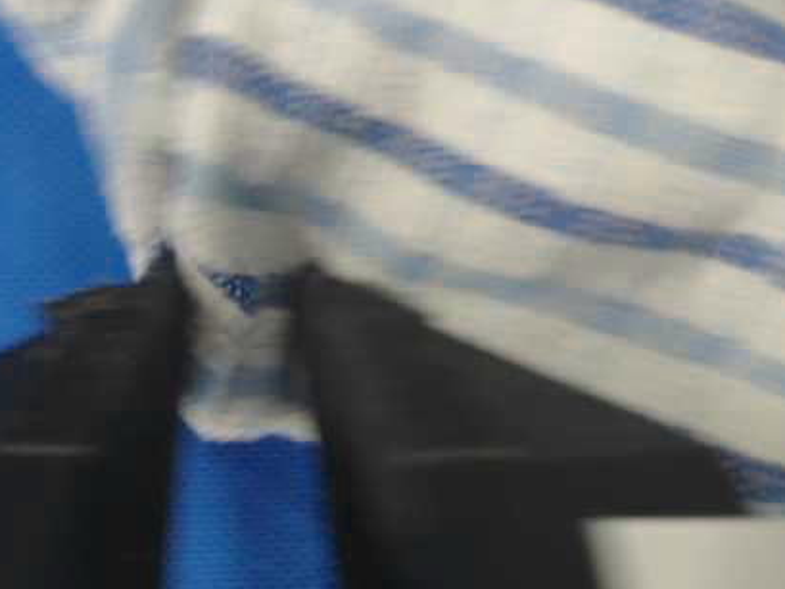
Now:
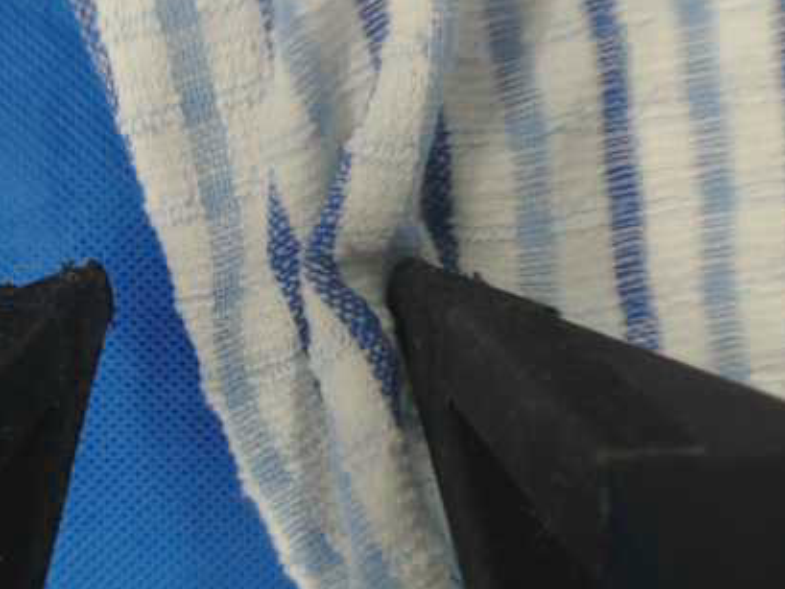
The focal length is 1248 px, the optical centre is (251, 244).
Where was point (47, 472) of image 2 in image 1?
on the gripper
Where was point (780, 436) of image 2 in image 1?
on the gripper
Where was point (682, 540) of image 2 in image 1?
on the gripper
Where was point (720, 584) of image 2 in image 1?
on the gripper
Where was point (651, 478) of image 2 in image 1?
on the gripper
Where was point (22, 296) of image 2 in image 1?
on the gripper
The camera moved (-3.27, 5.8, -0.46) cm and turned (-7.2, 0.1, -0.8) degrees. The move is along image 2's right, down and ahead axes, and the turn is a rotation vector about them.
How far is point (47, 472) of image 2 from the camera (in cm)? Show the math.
In image 1: it moves with the camera, so can't triangulate
Depth by eye ≈ 12.8 cm
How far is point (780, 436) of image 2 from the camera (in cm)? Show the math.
In image 1: it moves with the camera, so can't triangulate
Depth by eye ≈ 9.3 cm
